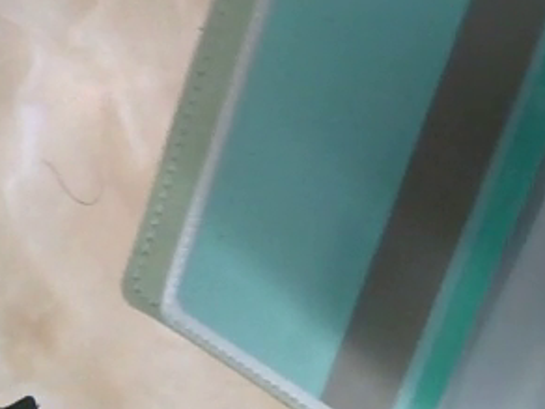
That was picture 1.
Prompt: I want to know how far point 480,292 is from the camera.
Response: 4.3 in.

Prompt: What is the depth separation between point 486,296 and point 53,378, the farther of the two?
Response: 3.3 in.

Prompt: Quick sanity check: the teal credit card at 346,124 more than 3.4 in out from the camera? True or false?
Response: True.

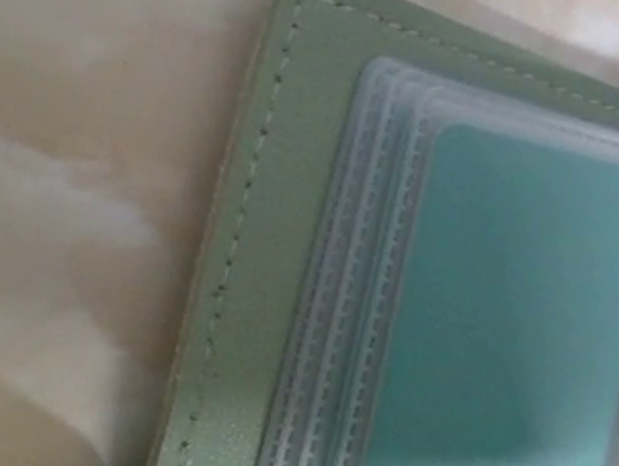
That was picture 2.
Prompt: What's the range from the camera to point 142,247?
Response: 3.6 in.

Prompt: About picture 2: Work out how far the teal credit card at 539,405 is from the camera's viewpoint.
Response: 4.3 in.

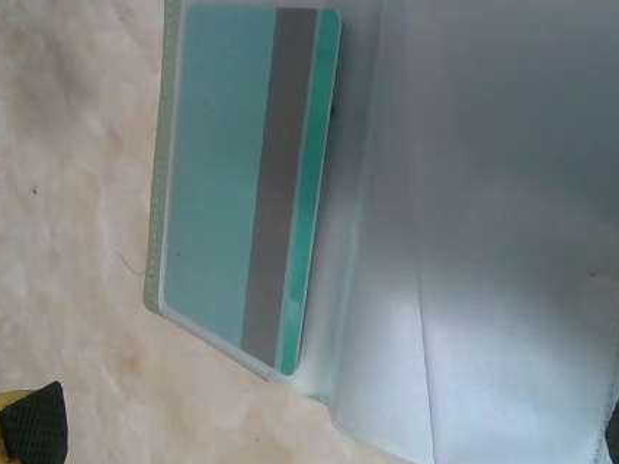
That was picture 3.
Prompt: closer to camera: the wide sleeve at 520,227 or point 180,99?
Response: The wide sleeve at 520,227.

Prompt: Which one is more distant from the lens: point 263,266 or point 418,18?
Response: Point 263,266.

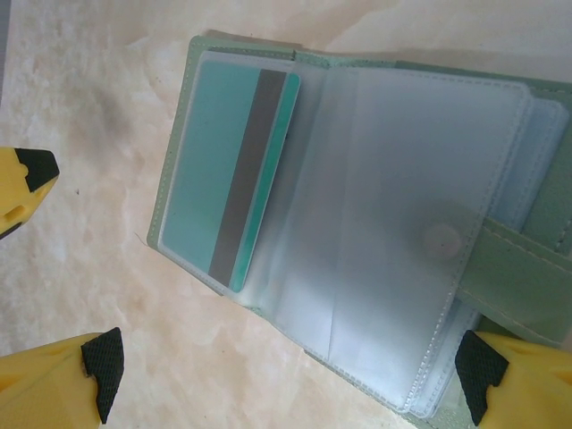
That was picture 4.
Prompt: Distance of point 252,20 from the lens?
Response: 5.8 in.

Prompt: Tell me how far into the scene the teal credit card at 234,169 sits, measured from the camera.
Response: 5.4 in.

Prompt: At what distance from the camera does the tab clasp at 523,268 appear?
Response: 3.4 in.

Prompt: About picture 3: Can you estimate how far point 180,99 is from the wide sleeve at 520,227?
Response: 3.9 in.

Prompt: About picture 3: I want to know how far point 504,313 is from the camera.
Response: 3.9 in.

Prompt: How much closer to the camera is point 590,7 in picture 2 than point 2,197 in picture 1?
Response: 3.5 in.

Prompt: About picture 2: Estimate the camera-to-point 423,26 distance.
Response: 3.8 in.

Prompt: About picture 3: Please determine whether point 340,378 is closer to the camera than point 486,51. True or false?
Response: False.

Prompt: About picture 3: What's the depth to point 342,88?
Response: 4.7 in.

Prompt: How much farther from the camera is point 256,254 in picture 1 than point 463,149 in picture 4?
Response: 1.7 in.

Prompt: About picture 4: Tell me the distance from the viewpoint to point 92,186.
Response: 9.1 in.

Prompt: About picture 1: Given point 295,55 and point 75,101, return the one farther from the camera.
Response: Point 75,101.

